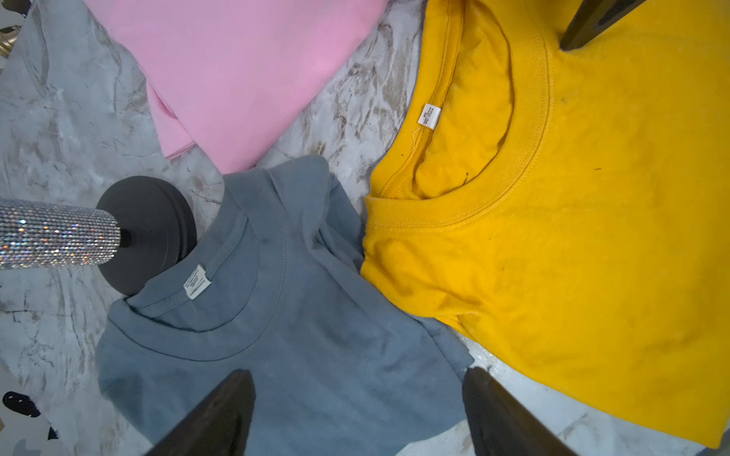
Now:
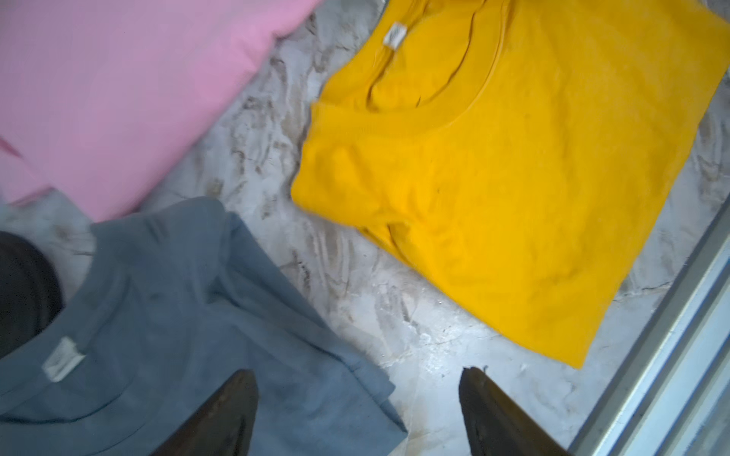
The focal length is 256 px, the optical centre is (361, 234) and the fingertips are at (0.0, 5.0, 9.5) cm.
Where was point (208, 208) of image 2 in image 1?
[316, 164]
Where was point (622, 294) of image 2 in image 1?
out of view
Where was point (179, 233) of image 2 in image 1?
[292, 186]
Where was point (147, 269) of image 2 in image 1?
[262, 217]
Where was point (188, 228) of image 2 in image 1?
[300, 182]
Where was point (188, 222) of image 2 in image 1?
[300, 177]
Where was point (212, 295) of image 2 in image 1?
[315, 242]
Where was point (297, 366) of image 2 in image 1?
[380, 321]
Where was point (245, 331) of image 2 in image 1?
[338, 280]
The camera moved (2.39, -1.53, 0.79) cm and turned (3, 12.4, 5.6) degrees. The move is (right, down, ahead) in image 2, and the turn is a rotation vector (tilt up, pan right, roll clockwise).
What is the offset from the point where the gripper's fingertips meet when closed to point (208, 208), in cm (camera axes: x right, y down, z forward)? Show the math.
Same point in image 1: (316, 164)
Lens distortion: small
With the camera's turn undone = (316, 164) rotated by (-3, -12.4, -5.6) degrees = (250, 182)
Disparity in x = 250 - 208 = 42 px
Pixels from centre = 250 - 361 = -111 px
Depth = (focal length · move right - pixels from centre · move ahead) / disparity = (256 · 2.39 - (-111) · 0.79) / 42 = (611.84 - (-87.69)) / 42 = 699.53 / 42 = 16.7 cm
Right of the camera = (x - centre x) · depth / focal length = (208 - 361) · 16.7 / 256 = -10.0 cm
Down from the camera = (y - centre y) · depth / focal length = (208 - 234) · 16.7 / 256 = -1.7 cm
Offset = (right, down, depth) - fingertips = (-10.0, -1.7, 16.7) - (0.0, 5.0, 9.5) = (-10.0, -6.7, 7.2) cm
Between the fingers? no
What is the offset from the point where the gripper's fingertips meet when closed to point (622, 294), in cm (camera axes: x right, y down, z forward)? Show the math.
Same point in image 1: out of view, so can't triangulate
Depth by eye ≈ 19.4 cm
Right of the camera ≈ 19.9 cm
Down from the camera ≈ 4.2 cm
Offset = (right, down, depth) - fingertips = (19.9, 4.2, 19.4) - (0.0, 5.0, 9.5) = (19.9, -0.8, 9.9) cm
Between the fingers? no
